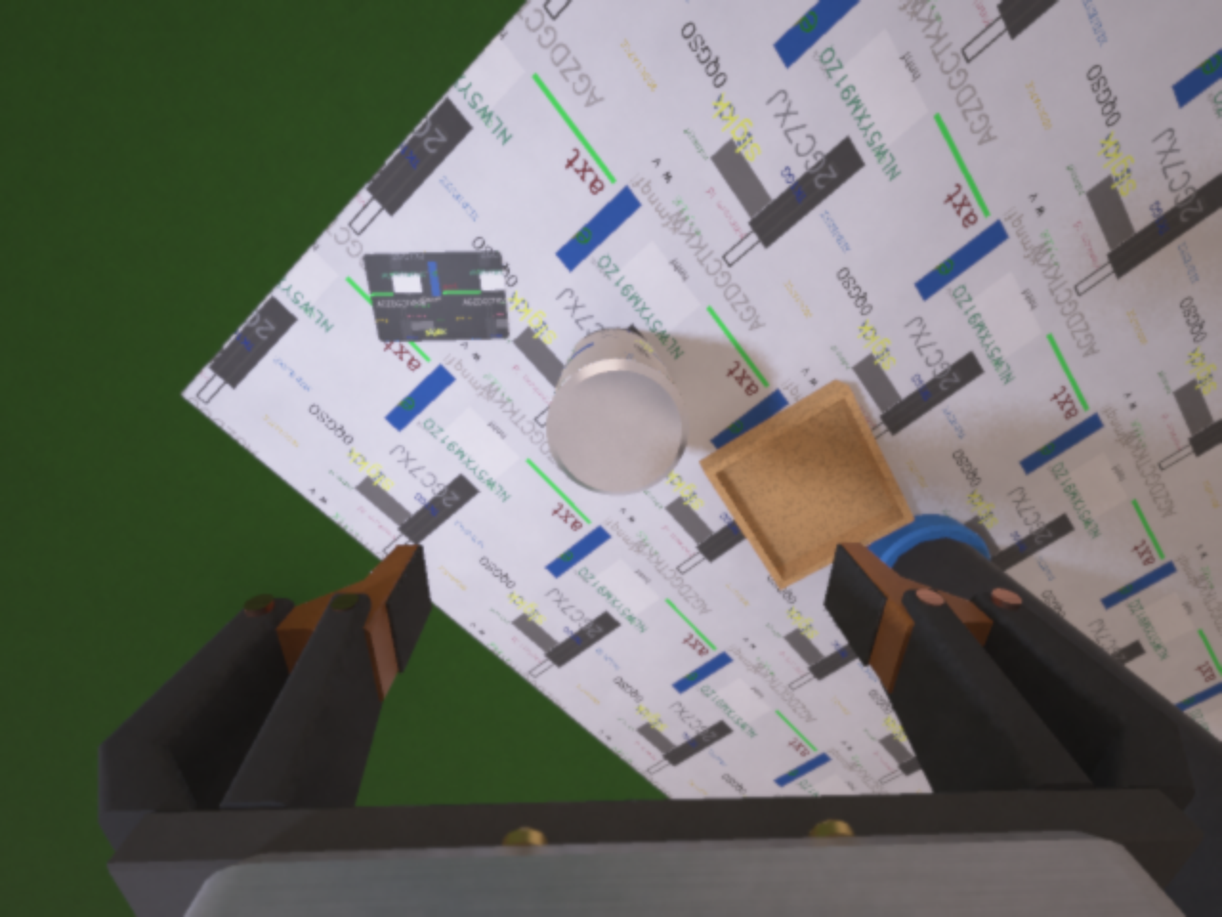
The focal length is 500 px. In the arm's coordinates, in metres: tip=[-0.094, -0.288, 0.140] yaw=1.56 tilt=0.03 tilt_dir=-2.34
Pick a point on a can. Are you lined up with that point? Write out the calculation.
Can: pixel (615, 415)
Spot straight below the gripper: (618, 428)
Offset right in the image ≈ -0.001 m
Offset up in the image ≈ 0.006 m
Image right, in the arm's axes = (cos(yaw), sin(yaw)) = (cos(1.56), sin(1.56)) = (0.011, 1.000)
Image up, in the arm's axes = (-sin(yaw), cos(yaw)) = (-1.000, 0.011)
Move = offset right × image right + offset up × image up = -0.001 × (0.011, 1.000) + 0.006 × (-1.000, 0.011) = (-0.006, -0.001) m
New position = tip + move = (-0.094, -0.288) + (-0.006, -0.001) = (-0.100, -0.289) m
Distance to move = √((-0.006)² + (-0.001)²) = 0.006 m
Lined up (within 0.02 m)? 0.006 < 0.02, so yes
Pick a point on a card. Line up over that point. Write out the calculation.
Card: pixel (438, 295)
Spot straight below the gripper: (618, 428)
Offset right in the image ≈ -0.113 m
Offset up in the image ≈ 0.048 m
Image right, in the arm's axes = (cos(yaw), sin(yaw)) = (cos(1.56), sin(1.56)) = (0.011, 1.000)
Image up, in the arm's axes = (-sin(yaw), cos(yaw)) = (-1.000, 0.011)
Move = offset right × image right + offset up × image up = -0.113 × (0.011, 1.000) + 0.048 × (-1.000, 0.011) = (-0.049, -0.112) m
New position = tip + move = (-0.094, -0.288) + (-0.049, -0.112) = (-0.143, -0.400) m
Distance to move = √((-0.049)² + (-0.112)²) = 0.122 m
Already lined up (within 0.02 m)? 0.122 ≥ 0.02, so no
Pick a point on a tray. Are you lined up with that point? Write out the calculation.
Tray: pixel (808, 484)
Spot straight below the gripper: (618, 428)
Offset right in the image ≈ 0.146 m
Offset up in the image ≈ -0.080 m
Image right, in the arm's axes = (cos(yaw), sin(yaw)) = (cos(1.56), sin(1.56)) = (0.011, 1.000)
Image up, in the arm's axes = (-sin(yaw), cos(yaw)) = (-1.000, 0.011)
Move = offset right × image right + offset up × image up = 0.146 × (0.011, 1.000) + (-0.080) × (-1.000, 0.011) = (0.082, 0.145) m
New position = tip + move = (-0.094, -0.288) + (0.082, 0.145) = (-0.012, -0.143) m
Distance to move = √(0.082² + 0.145²) = 0.167 m
Lined up (within 0.02 m)? 0.167 ≥ 0.02, so no
